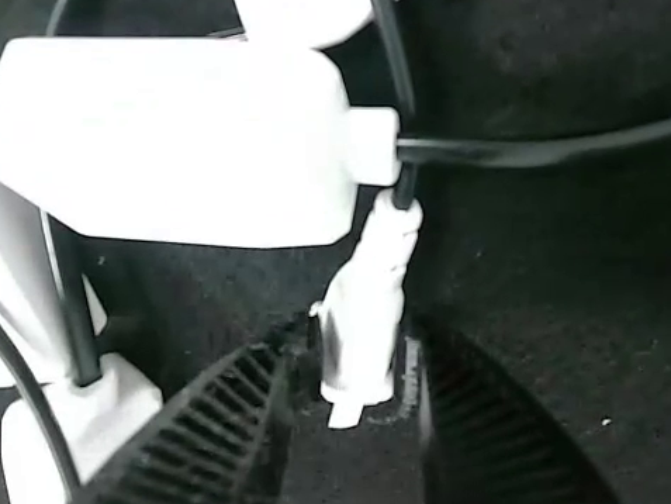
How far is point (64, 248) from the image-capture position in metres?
0.120

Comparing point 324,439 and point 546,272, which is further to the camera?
point 324,439

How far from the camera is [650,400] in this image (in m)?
0.138

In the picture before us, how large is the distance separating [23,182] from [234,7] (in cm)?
4.1

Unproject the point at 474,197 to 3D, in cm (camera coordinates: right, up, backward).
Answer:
(2.5, 1.0, -11.5)

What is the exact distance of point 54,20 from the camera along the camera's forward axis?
0.344 feet

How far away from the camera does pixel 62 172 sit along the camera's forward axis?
89 mm

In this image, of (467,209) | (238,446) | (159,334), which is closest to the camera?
(238,446)

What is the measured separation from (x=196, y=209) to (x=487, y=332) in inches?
2.75

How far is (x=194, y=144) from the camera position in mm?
85

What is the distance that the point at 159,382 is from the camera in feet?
0.498

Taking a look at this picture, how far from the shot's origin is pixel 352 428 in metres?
0.154

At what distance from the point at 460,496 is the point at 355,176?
0.155ft

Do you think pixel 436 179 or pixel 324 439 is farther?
pixel 324 439

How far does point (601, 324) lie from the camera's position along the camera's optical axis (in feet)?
0.420

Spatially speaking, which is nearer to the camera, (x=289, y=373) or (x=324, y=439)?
(x=289, y=373)

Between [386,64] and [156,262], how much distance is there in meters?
0.062

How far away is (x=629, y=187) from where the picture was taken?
110mm

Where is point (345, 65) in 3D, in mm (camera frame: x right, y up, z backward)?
(2, 30, -104)

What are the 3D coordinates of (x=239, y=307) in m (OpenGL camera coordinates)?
(-0.020, -0.012, -0.136)

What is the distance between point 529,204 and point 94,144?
0.073 m

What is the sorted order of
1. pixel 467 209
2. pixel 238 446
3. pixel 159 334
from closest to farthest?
pixel 238 446 → pixel 467 209 → pixel 159 334

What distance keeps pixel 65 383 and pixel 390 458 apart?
3.05 inches
